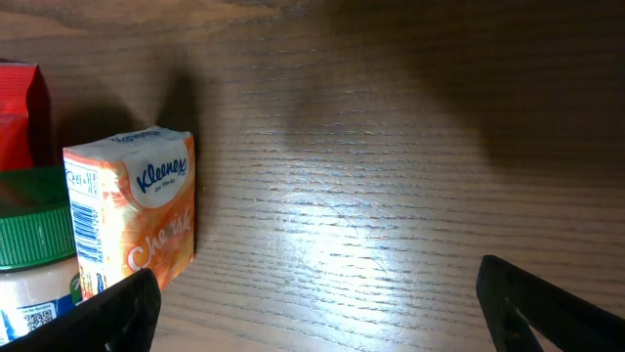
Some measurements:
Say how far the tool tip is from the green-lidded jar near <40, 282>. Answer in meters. 0.119 m
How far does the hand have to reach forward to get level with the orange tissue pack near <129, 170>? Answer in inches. 1.4 in
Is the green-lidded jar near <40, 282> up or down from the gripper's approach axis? down
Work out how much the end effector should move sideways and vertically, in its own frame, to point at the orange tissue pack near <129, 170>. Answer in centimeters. 6.7 cm left and 2.4 cm up
